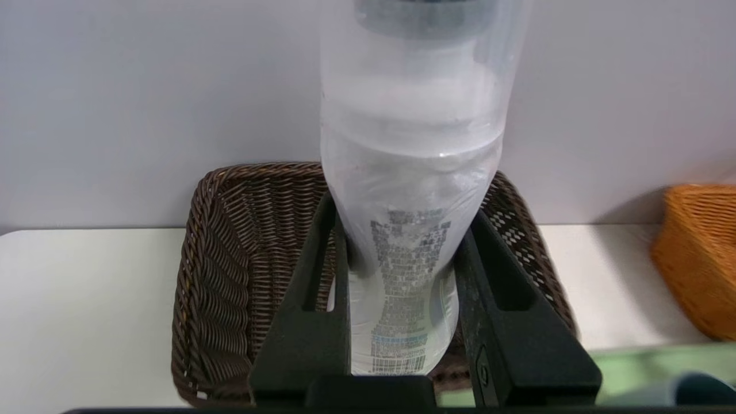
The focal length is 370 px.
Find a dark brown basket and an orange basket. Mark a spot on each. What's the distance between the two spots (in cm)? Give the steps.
Dark brown basket: pixel (256, 200), depth: about 34.9 cm
Orange basket: pixel (693, 248), depth: about 40.2 cm
Difference in the image plane: about 46.4 cm
Depth difference = 40.2 - 34.9 = 5.3 cm
Total distance = sqrt(difference in the image plane^2 + depth difference^2) = sqrt(46.4^2 + 5.3^2) = 46.7 cm
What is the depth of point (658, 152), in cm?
40.3
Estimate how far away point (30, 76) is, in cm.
25.7
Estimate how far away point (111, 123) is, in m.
0.295
